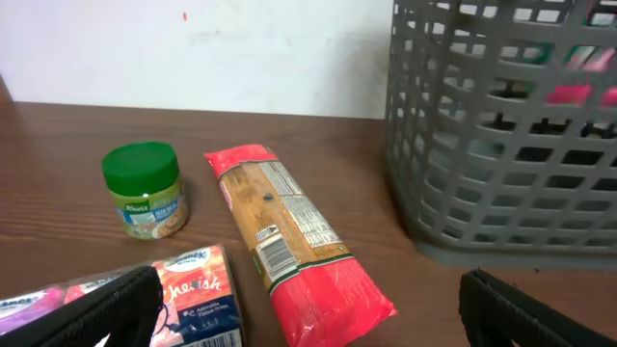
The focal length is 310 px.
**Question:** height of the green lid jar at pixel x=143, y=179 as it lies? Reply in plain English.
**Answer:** It's 84 mm tall.

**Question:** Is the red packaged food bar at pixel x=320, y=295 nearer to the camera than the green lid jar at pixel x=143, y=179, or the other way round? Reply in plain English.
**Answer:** I'd say the red packaged food bar.

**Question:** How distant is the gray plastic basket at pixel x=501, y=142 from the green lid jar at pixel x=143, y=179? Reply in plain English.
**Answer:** Just about 296 mm.

